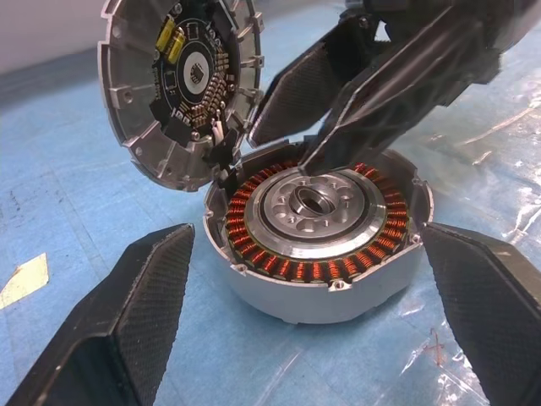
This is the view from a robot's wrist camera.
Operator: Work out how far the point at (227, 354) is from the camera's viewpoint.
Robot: It's roughly 13.5 centimeters from the lens.
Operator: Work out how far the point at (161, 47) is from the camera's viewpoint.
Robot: It's roughly 10.9 centimeters from the lens.
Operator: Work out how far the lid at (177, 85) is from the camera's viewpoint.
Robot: It's roughly 12.1 centimeters from the lens.
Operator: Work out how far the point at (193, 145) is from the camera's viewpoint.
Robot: It's roughly 13.4 centimeters from the lens.
